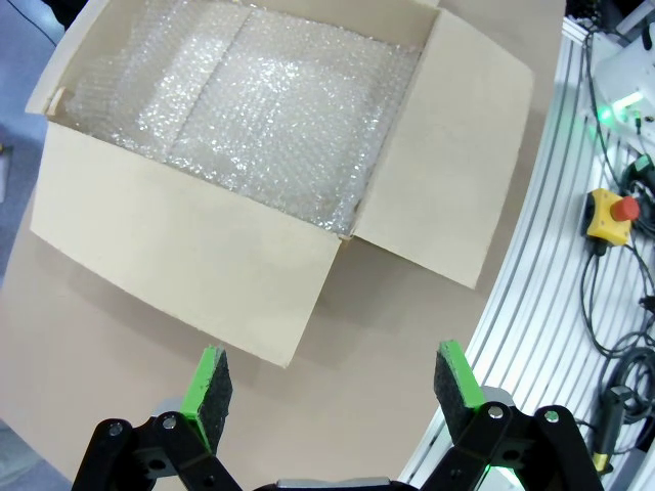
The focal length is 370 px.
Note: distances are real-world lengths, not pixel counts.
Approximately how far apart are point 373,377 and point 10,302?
0.505m

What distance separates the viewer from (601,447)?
0.462 meters

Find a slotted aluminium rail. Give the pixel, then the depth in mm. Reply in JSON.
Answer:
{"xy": [522, 307], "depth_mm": 521}

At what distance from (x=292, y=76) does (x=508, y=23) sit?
320mm

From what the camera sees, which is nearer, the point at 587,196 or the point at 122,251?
the point at 122,251

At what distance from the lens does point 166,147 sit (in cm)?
38.9

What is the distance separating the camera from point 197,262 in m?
0.307

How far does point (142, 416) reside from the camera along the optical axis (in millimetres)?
376

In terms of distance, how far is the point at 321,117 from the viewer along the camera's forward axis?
0.390 metres

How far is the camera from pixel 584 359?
51.6cm

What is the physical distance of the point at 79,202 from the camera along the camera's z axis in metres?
0.314

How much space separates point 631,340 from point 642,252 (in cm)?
17.3

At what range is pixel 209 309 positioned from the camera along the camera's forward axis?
0.313 m

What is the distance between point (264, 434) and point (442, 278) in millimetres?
260

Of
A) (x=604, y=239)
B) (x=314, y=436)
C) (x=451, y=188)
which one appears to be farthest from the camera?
(x=604, y=239)

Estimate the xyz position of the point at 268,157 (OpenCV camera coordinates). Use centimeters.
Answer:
(-6.3, -10.1, 38.6)

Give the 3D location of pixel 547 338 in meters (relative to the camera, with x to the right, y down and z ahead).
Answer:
(0.356, 0.141, 0.517)
